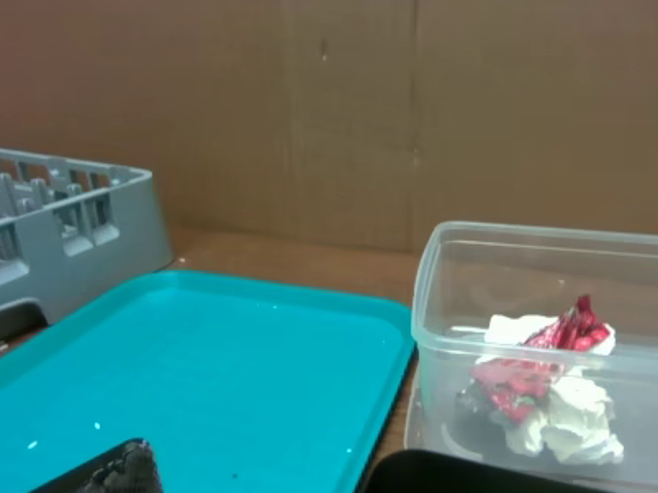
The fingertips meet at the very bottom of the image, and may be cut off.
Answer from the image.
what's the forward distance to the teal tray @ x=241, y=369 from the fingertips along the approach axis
278 mm
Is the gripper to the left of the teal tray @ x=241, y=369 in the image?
no
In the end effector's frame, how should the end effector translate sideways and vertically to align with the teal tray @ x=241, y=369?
left 135 mm, then down 172 mm
